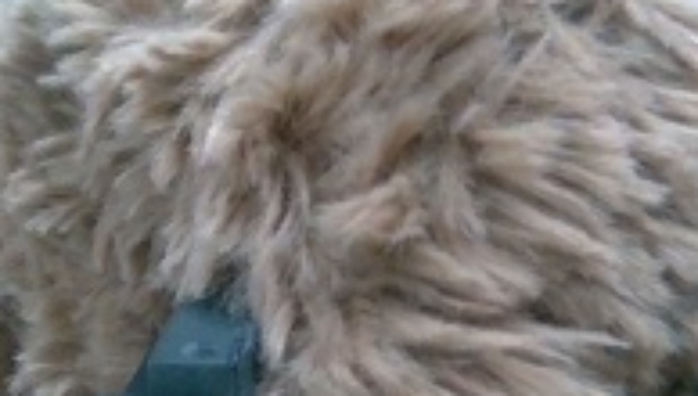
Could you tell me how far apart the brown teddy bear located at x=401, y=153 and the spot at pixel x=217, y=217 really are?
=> 21 millimetres
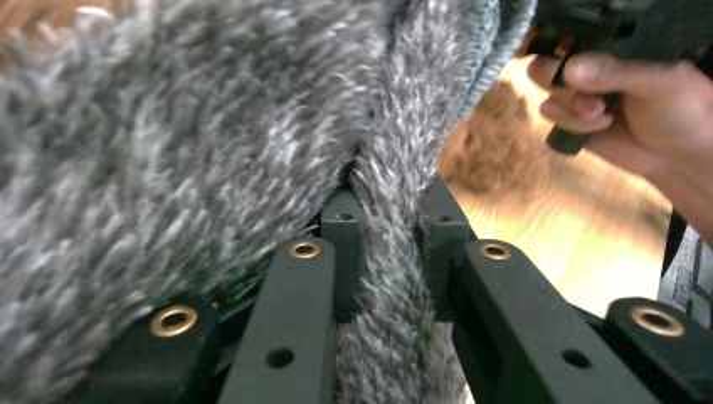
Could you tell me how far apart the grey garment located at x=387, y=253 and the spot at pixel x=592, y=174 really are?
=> 279 millimetres
